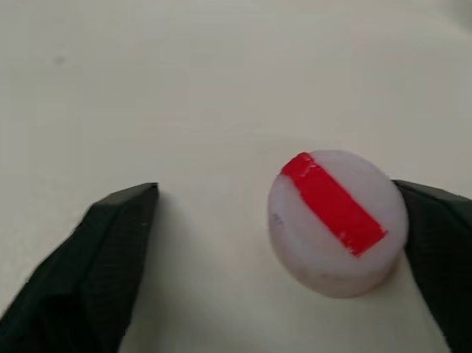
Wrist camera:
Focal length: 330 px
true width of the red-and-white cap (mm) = 35
